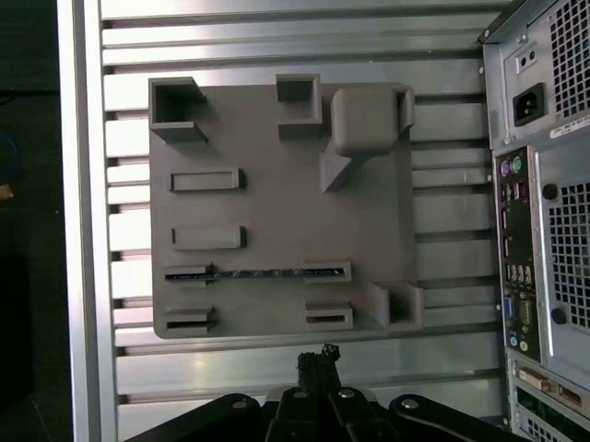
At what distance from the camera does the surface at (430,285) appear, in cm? 31
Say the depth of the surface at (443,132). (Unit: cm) 31
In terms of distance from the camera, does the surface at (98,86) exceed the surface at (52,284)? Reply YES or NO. NO
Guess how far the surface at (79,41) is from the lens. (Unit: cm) 31
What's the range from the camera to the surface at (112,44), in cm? 31
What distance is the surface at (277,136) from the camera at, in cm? 30
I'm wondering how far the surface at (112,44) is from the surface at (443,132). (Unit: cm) 30
